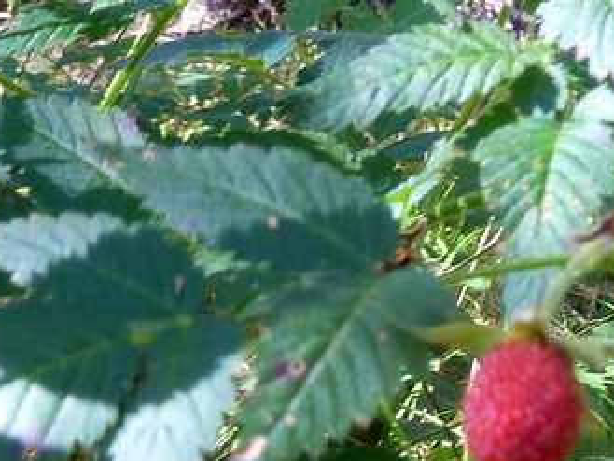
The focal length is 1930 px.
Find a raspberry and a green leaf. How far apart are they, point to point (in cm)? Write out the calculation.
Raspberry: pixel (521, 411), depth: about 27.5 cm
Green leaf: pixel (267, 206), depth: about 28.9 cm
Difference across the image: about 4.8 cm
Depth difference = 28.9 - 27.5 = 1.4 cm
Distance = sqrt(difference across the image^2 + depth difference^2) = sqrt(4.8^2 + 1.4^2) = 5.0 cm
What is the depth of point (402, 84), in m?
0.354
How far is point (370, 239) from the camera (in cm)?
29.2
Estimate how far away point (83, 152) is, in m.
0.345
